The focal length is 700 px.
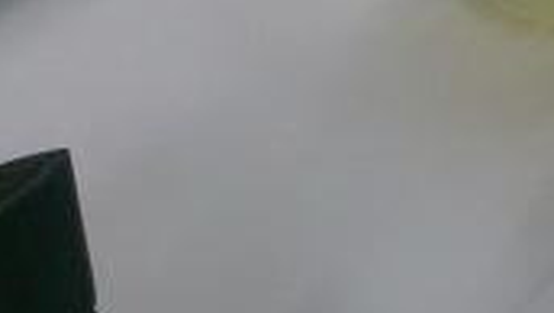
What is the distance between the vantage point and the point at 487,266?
0.137 metres

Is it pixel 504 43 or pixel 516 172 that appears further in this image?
pixel 504 43

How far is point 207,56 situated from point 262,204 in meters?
0.046

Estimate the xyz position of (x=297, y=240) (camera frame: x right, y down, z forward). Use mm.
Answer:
(5, 18, 146)

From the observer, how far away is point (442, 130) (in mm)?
158

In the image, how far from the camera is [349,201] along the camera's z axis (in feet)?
0.492

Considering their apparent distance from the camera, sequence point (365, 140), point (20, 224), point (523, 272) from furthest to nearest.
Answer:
point (365, 140) > point (523, 272) > point (20, 224)

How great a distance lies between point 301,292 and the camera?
140mm

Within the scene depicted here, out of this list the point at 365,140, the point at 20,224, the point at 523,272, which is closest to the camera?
the point at 20,224

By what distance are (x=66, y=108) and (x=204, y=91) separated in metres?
0.033

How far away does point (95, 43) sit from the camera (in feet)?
0.609

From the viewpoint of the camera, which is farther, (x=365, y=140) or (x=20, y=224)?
(x=365, y=140)

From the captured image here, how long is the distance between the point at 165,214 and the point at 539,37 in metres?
0.100

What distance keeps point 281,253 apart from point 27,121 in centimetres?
7.2

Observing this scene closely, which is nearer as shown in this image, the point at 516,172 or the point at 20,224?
the point at 20,224

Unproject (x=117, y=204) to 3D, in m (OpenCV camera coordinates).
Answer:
(-0.034, 0.011, 0.157)

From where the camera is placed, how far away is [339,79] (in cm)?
17.0

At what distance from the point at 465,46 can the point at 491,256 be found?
0.189 feet

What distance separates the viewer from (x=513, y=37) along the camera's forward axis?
6.73 inches

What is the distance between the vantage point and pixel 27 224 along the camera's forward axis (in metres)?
0.085

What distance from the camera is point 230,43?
181 millimetres

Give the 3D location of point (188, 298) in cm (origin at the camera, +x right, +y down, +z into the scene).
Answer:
(-1.7, 2.9, 14.2)

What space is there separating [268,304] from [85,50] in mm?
86
